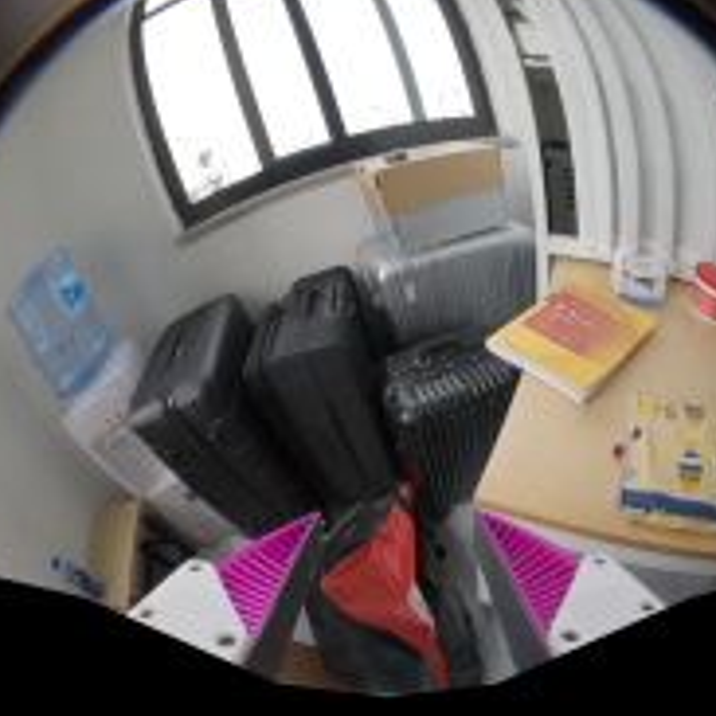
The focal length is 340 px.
**Question:** Can you measure pixel (264,181) to the light wooden table near (635,498)? No need to be exact.
**Answer:** Around 118 cm.

**Question:** Is pixel (123,213) less than 40 cm from the camera? Return a boolean.
**Answer:** False

**Question:** Guess how far the yellow book is from the lens. No need to be exact.
**Answer:** Around 41 cm.

**Question:** Depth-wise, pixel (569,166) or the silver hard-shell case: which comes first?
**Answer:** Pixel (569,166).

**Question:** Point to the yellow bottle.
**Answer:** The camera can't see the yellow bottle from here.

**Question:** Which object lies further away from the lens, pixel (252,600) or pixel (103,361)?
**Answer:** Pixel (103,361).

